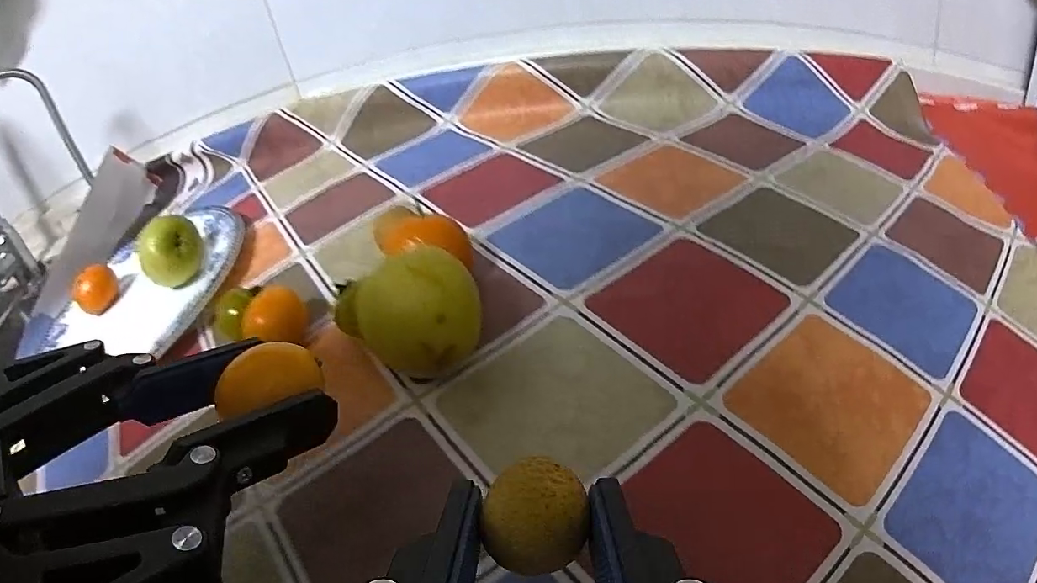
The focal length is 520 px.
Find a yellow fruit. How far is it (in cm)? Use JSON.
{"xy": [533, 517], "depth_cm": 10.3}
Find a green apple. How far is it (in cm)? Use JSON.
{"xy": [169, 244], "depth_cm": 27.5}
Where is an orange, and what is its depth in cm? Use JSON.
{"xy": [267, 373], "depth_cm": 14.3}
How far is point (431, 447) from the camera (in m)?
0.19
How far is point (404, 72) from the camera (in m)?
0.38
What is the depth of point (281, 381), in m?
0.14
